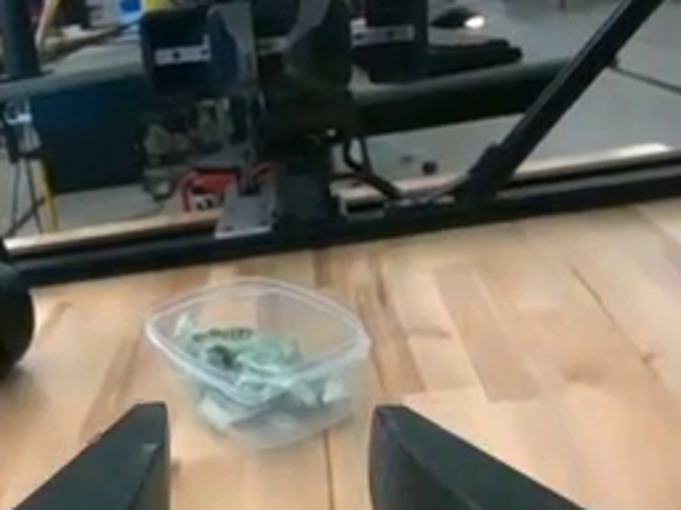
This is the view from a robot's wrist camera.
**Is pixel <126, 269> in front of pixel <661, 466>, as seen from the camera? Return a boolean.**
false

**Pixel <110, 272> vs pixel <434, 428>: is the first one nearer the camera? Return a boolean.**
false

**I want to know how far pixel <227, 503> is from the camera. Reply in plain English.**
Pixel <227, 503> sits about 15.4 in away.

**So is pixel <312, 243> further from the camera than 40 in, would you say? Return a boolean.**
false

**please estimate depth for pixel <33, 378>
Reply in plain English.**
It's roughly 21.0 in from the lens.

